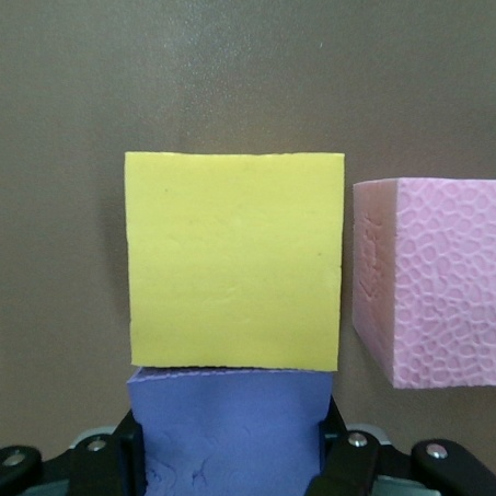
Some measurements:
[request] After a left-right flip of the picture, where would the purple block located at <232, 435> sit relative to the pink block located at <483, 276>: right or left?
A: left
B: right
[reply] B
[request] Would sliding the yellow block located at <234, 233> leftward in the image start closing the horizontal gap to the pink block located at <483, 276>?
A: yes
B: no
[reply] B
